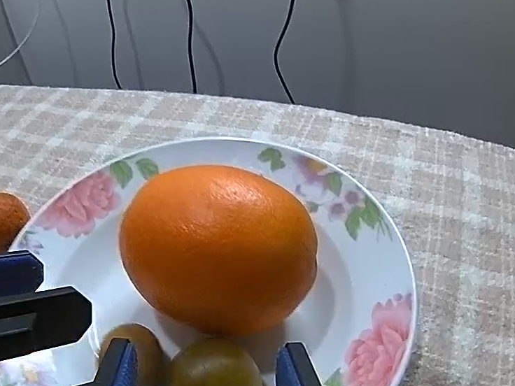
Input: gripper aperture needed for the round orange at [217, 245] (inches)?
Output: 2.9 inches
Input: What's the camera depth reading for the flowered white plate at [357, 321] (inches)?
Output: 6.3 inches
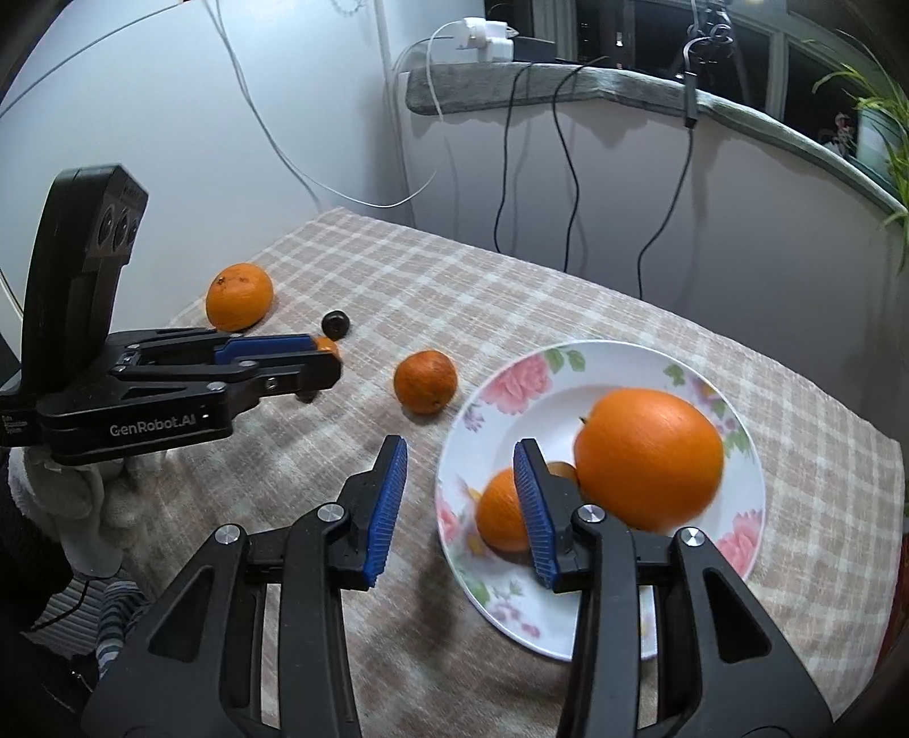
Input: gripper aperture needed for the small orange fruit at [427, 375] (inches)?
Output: 1.5 inches
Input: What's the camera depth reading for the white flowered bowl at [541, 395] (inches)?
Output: 7.8 inches
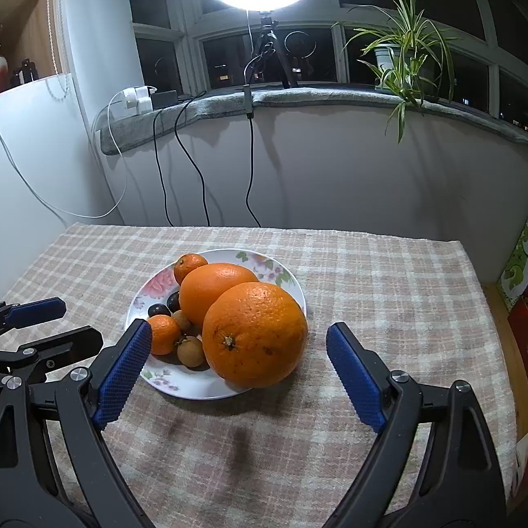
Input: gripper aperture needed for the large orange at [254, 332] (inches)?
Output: 2.7 inches
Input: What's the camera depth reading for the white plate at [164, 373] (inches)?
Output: 7.6 inches
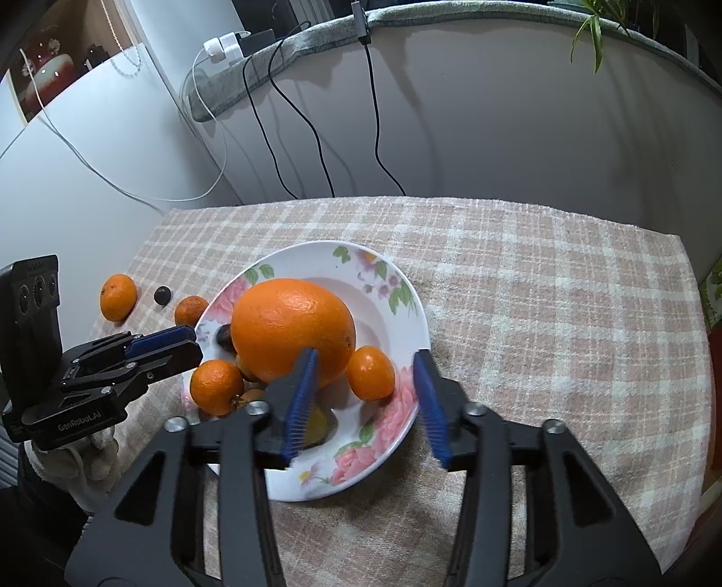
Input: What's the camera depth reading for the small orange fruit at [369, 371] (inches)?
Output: 5.0 inches
